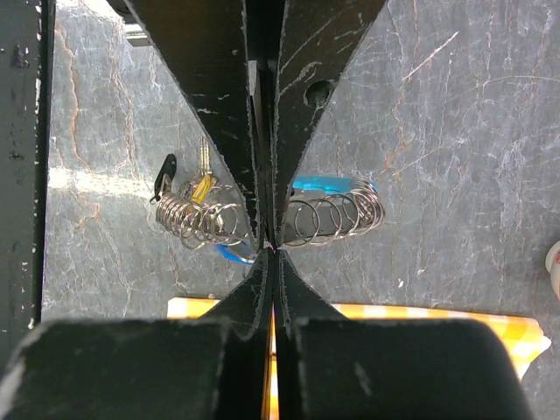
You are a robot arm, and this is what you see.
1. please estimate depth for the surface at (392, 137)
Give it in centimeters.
33 cm
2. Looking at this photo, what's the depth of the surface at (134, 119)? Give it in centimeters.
28 cm
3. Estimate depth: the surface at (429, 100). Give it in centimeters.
32 cm
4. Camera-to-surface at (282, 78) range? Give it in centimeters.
8 cm
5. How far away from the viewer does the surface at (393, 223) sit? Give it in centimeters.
35 cm
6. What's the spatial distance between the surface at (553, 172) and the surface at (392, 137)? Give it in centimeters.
20 cm
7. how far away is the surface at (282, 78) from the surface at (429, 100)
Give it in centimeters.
29 cm
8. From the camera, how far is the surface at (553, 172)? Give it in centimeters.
37 cm
